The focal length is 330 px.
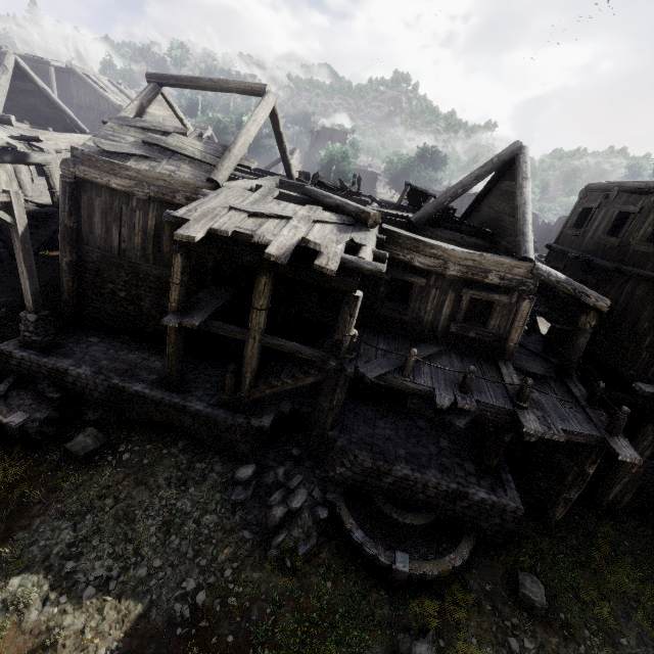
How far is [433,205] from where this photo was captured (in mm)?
11188

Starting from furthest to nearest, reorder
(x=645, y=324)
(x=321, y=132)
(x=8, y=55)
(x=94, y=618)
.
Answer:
(x=321, y=132), (x=8, y=55), (x=645, y=324), (x=94, y=618)

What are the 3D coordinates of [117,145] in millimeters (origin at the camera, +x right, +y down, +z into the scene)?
(-6482, -5599, 10094)

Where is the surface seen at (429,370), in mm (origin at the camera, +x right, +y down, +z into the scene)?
(2836, 1199, 9031)

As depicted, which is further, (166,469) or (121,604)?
(166,469)

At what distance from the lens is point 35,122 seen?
18875 millimetres

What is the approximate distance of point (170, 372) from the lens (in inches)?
379

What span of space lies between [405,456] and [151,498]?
6.91 meters

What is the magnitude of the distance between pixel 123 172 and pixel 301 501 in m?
10.8

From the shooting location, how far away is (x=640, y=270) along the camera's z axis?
1093cm

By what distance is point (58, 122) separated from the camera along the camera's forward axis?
18.5 meters

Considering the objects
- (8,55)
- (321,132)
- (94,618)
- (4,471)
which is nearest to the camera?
(94,618)

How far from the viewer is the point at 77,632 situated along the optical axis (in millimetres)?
6434

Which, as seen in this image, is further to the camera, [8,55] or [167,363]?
[8,55]

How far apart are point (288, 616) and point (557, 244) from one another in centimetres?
1815

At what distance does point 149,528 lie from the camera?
314 inches

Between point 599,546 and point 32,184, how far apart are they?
88.6ft

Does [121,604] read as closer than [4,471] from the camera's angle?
Yes

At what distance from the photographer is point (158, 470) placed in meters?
9.15

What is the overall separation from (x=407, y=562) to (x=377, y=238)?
8072 mm

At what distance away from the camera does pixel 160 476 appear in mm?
9023

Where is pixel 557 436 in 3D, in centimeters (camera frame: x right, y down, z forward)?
(556, 265, 789)

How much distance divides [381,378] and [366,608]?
5162 millimetres
